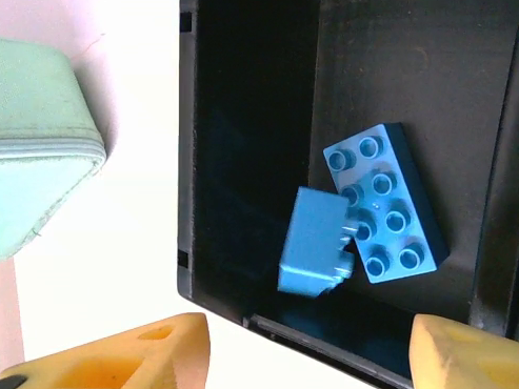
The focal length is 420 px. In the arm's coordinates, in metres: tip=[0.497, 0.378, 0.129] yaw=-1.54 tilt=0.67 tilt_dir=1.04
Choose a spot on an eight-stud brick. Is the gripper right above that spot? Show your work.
Eight-stud brick: pixel (385, 205)
Where the gripper would land: (430, 247)
Offset right in the image ~ -0.021 m
Offset up in the image ~ 0.015 m
Image right, in the arm's axes = (cos(yaw), sin(yaw)) = (cos(-1.54), sin(-1.54)) = (0.031, -1.000)
Image up, in the arm's axes = (-sin(yaw), cos(yaw)) = (1.000, 0.031)
Move = offset right * image right + offset up * image up = -0.021 * (0.031, -1.000) + 0.015 * (1.000, 0.031) = (0.014, 0.021) m
New position = tip + move = (0.497, 0.378) + (0.014, 0.021) = (0.511, 0.399) m
Length of the move = sqrt(0.014**2 + 0.021**2) = 0.025 m
Lined up (within 0.02 m)? 0.025 >= 0.02, so no
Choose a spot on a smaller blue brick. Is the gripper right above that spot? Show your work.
Smaller blue brick: pixel (315, 244)
Where the gripper would land: (430, 247)
Offset right in the image ~ -0.044 m
Offset up in the image ~ -0.002 m
Image right, in the arm's axes = (cos(yaw), sin(yaw)) = (cos(-1.54), sin(-1.54)) = (0.031, -1.000)
Image up, in the arm's axes = (-sin(yaw), cos(yaw)) = (1.000, 0.031)
Move = offset right * image right + offset up * image up = -0.044 * (0.031, -1.000) + (-0.002) * (1.000, 0.031) = (-0.003, 0.044) m
New position = tip + move = (0.497, 0.378) + (-0.003, 0.044) = (0.494, 0.422) m
Length of the move = sqrt((-0.003)**2 + 0.044**2) = 0.044 m
Lined up (within 0.02 m)? 0.044 >= 0.02, so no
